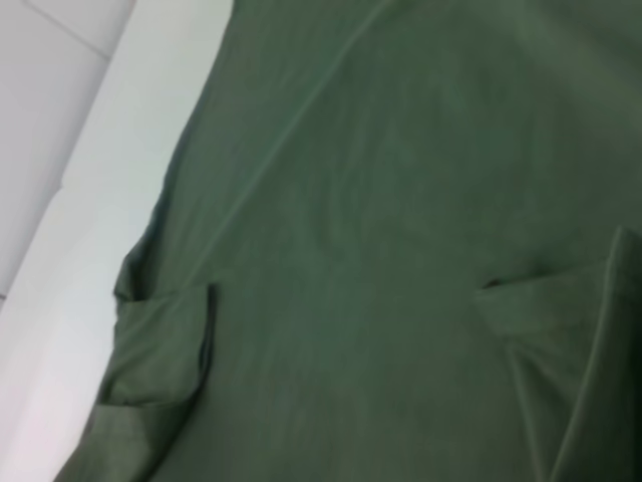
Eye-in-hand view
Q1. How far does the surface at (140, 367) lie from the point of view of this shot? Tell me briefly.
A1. Roughly 17.3 inches.

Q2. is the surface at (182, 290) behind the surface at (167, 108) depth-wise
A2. no

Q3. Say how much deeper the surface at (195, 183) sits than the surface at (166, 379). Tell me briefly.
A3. It's 4.4 inches farther away.

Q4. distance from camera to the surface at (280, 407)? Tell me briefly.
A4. It's about 13.0 inches away.

